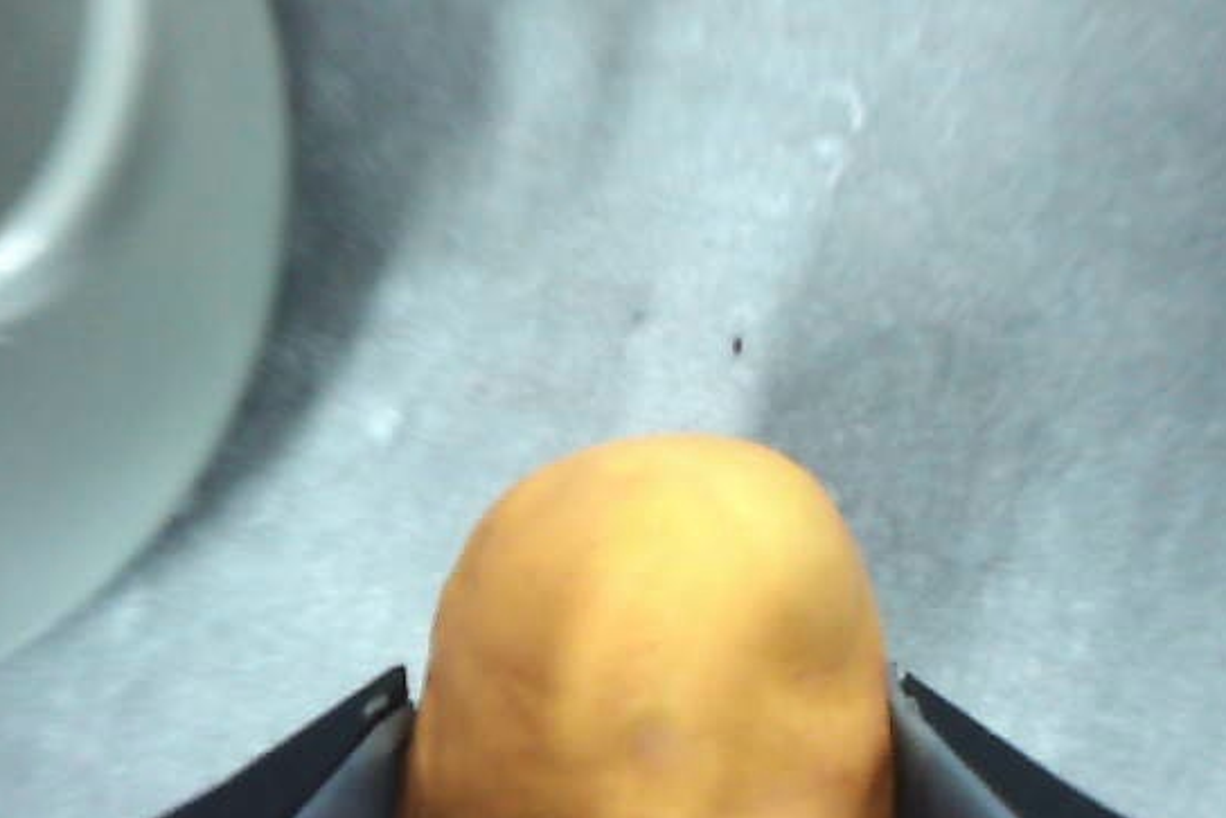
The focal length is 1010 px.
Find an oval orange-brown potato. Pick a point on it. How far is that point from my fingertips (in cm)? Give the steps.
Where the fingertips would meet: pixel (643, 693), depth ≈ 13.4 cm
Oval orange-brown potato: pixel (650, 765), depth ≈ 9.1 cm
Ahead = object depth - fingertip depth = 9.1 - 13.4 = -4.3 cm
Right of the fingertips ≈ 0.1 cm
Down from the fingertips ≈ -0.2 cm
Straight-line distance = sqrt(ahead^2 + right^2 + down^2) = sqrt((-4.3)^2 + 0.1^2 + (-0.2)^2) = 4.3 cm
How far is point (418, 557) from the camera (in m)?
0.247
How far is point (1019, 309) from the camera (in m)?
0.225
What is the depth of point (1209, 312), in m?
0.219
